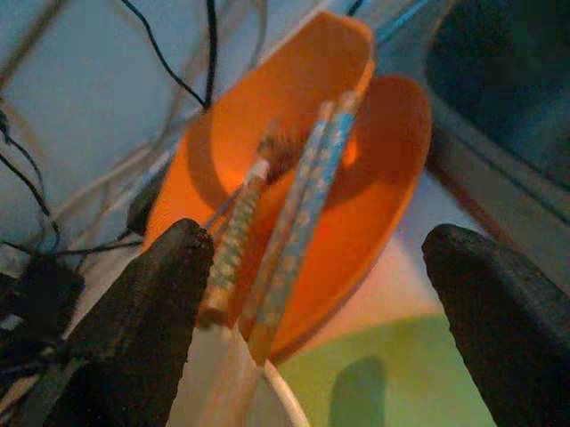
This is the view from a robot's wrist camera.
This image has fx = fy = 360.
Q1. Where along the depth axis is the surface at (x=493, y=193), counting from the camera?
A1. 16.2 cm

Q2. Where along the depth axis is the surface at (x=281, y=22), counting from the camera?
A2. 36.0 cm

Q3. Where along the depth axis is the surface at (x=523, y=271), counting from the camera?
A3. 6.9 cm

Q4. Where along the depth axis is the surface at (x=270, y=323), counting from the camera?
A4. 10.4 cm

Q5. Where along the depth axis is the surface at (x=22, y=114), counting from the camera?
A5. 35.2 cm

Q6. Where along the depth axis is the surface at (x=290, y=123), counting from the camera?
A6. 27.5 cm

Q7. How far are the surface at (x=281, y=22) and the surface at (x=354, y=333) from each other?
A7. 32.2 cm

